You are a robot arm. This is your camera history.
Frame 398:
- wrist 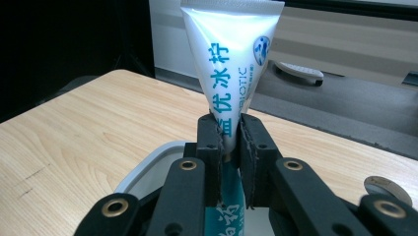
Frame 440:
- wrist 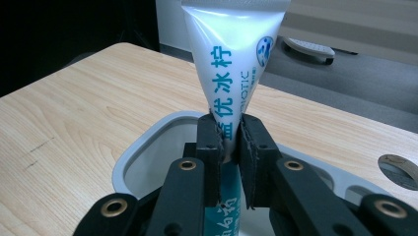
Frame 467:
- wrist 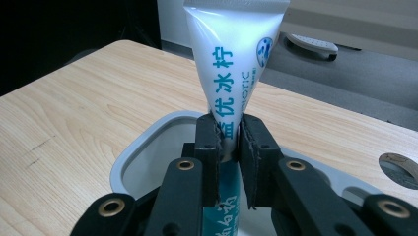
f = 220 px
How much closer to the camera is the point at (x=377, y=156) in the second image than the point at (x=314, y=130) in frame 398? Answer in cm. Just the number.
8.6
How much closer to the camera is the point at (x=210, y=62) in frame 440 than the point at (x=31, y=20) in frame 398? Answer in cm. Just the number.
99.6
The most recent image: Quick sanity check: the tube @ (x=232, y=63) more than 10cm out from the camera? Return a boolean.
false
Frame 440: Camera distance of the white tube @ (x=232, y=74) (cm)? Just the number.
8.6
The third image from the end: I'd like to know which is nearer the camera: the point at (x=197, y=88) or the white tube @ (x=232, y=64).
white tube @ (x=232, y=64)
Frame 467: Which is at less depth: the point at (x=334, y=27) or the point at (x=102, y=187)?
point at (x=102, y=187)
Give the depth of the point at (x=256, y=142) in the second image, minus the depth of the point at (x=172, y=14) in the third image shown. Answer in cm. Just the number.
-143.9
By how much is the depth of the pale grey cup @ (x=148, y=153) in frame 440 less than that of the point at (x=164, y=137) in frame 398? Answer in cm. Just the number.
19.4
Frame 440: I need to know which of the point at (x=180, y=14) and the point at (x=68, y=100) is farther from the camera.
point at (x=180, y=14)
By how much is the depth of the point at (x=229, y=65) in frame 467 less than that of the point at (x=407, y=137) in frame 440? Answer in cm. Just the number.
20.9
